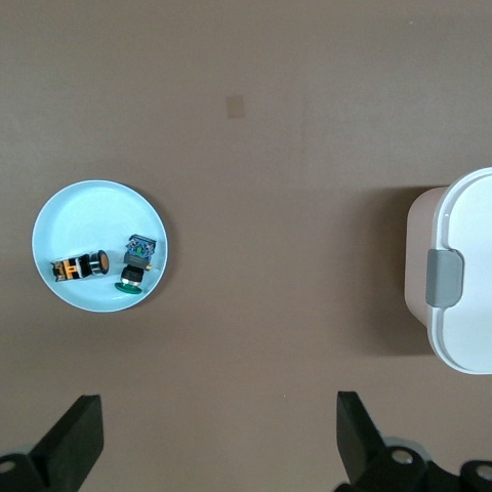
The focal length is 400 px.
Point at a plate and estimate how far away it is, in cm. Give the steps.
Position in the image: (90, 215)
Endpoints: (32, 246), (166, 246)
Size in pixels = 166 - 32 = 134 px
True size ~ 18.3 cm
Depth = focal length * true size / size in pixels = 400 * 18.3 / 134 = 54.6 cm
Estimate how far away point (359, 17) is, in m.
0.531
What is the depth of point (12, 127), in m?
0.535
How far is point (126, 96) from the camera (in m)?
0.535
